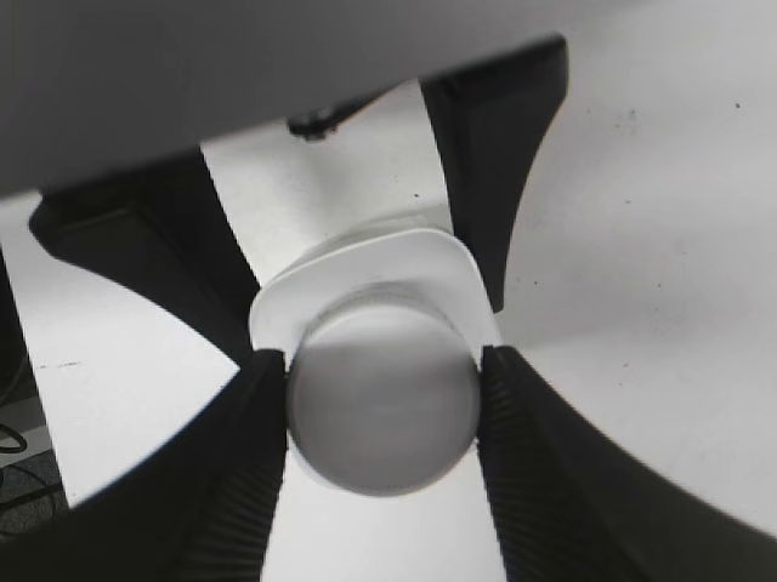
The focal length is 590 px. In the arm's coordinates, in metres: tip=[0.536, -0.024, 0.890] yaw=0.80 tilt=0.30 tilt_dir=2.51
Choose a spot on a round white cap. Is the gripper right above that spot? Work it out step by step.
Round white cap: pixel (383, 395)
Spot straight below the gripper: (385, 393)
Gap right in the picture ≈ 0.001 m
Gap up in the picture ≈ 0.001 m
Picture right, in the arm's axes = (cos(yaw), sin(yaw)) = (cos(0.80), sin(0.80)) = (0.697, 0.717)
Picture up, in the arm's axes = (-sin(yaw), cos(yaw)) = (-0.717, 0.697)
Move = gap right × picture right + gap up × picture up = 0.001 × (0.697, 0.717) + 0.001 × (-0.717, 0.697) = (0.000, 0.001) m
New position = tip + move = (0.536, -0.024) + (0.000, 0.001) = (0.536, -0.023) m
Distance to move = √(0.000² + 0.001²) = 0.001 m
Lined up (within 0.02 m)? 0.001 < 0.02, so yes
